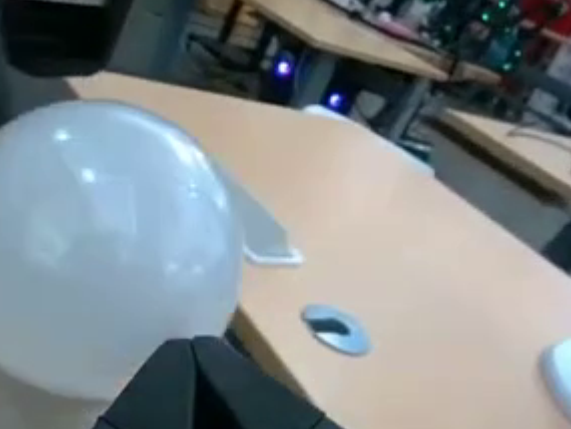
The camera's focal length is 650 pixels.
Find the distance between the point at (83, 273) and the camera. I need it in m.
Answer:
The distance between the lens and the point at (83, 273) is 0.108 m.
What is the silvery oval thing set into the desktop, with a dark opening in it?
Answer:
A cable hole cover
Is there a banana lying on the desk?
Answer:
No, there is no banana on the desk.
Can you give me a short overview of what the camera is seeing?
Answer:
The view is a tilted look across a light wooden desk in what seems to be an office or lab, with a large shiny white ball-like object on the left. Dark gripper parts show at the bottom edge. More desks, glowing blue-purple lights and some green lights can be seen in the background.
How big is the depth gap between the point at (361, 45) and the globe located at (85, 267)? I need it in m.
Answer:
The front-to-back separation from the globe located at (85, 267) back to the point at (361, 45) is 2.639 m.
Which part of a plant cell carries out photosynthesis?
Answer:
Photosynthesis takes place in the chloroplasts.
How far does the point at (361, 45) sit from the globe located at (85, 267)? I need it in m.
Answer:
The distance of the globe located at (85, 267) from the point at (361, 45) is about 2.743 m.
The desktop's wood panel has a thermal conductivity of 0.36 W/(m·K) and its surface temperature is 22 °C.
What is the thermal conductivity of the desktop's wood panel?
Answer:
The thermal conductivity of the desktop's wood panel is 0.36 W/(m·K).
